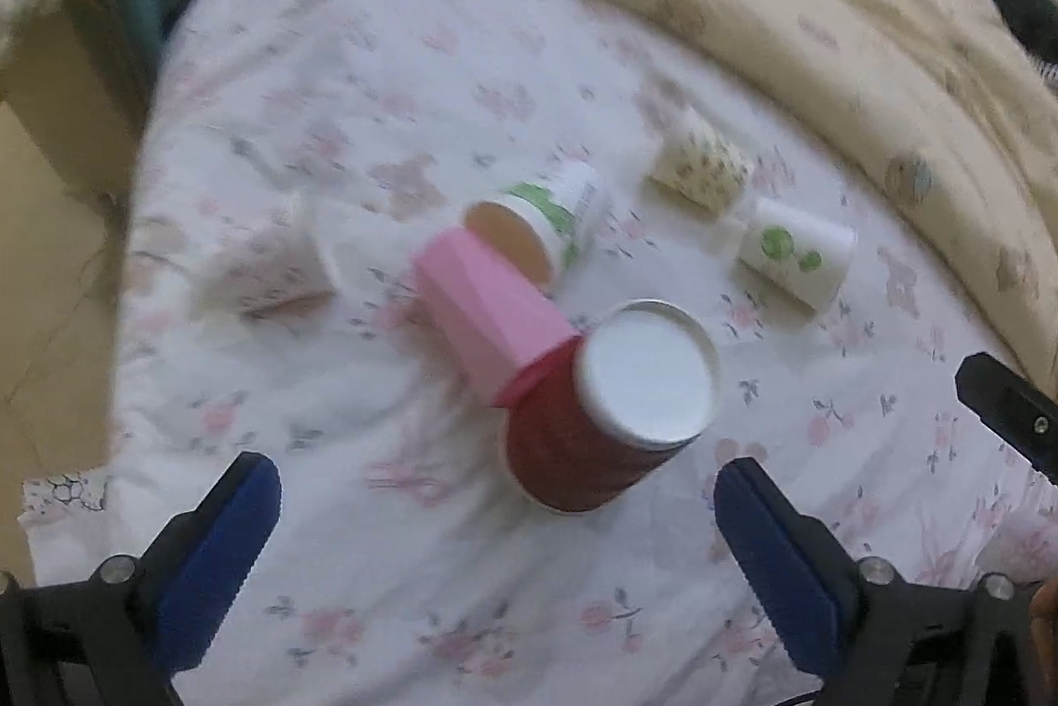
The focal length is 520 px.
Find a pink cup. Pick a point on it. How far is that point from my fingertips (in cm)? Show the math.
Where the fingertips would meet: at (494, 447), depth ~ 13.1 cm
Pink cup: at (503, 332), depth ~ 26.4 cm
Ahead = object depth - fingertip depth = 26.4 - 13.1 = 13.3 cm
Right of the fingertips ~ 0.4 cm
Down from the fingertips ~ -2.5 cm
Total distance = sqrt(ahead**2 + right**2 + down**2) = sqrt(13.3**2 + 0.4**2 + (-2.5)**2) = 13.5 cm
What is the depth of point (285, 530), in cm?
24.9
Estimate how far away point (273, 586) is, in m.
0.231
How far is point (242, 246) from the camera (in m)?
0.276
